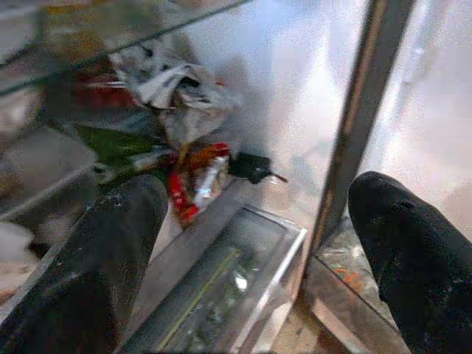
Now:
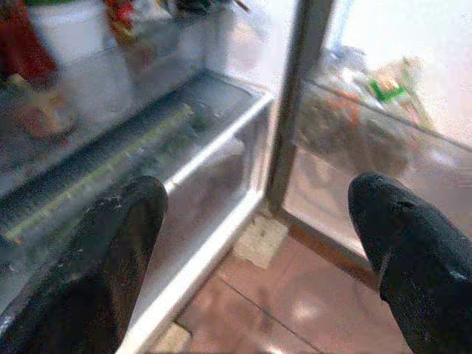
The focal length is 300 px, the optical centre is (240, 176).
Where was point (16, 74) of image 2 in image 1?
hidden
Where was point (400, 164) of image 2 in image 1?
hidden
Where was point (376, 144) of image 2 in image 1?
hidden
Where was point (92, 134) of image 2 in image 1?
[161, 299]
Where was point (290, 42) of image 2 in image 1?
[321, 199]
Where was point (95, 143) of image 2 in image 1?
[163, 305]
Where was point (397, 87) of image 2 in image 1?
hidden
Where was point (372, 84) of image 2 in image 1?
hidden
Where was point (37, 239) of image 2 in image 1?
out of view
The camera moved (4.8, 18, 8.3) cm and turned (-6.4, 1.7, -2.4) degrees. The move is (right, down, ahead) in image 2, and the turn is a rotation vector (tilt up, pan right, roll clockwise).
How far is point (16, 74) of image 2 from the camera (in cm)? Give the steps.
Match in image 1: hidden, so can't triangulate
Estimated depth ≈ 27.4 cm
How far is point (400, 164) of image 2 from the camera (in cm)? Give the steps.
Match in image 1: hidden, so can't triangulate
Estimated depth ≈ 32.5 cm
